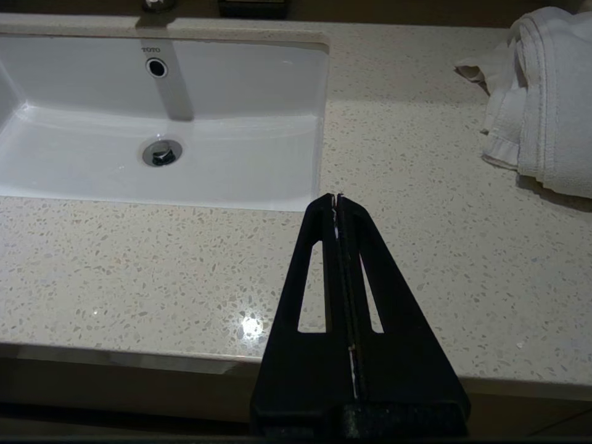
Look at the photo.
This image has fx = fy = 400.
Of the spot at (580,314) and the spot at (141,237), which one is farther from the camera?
spot at (141,237)

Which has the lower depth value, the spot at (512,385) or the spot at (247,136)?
spot at (512,385)

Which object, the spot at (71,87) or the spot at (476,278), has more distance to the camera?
spot at (71,87)

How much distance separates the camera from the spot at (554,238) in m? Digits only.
0.263

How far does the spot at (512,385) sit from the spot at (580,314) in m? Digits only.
0.063

